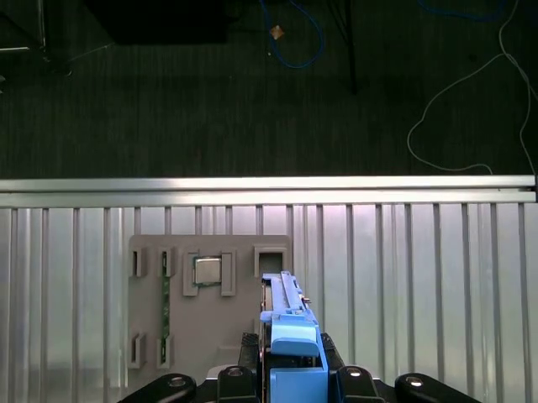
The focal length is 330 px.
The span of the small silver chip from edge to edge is 0.032 m.
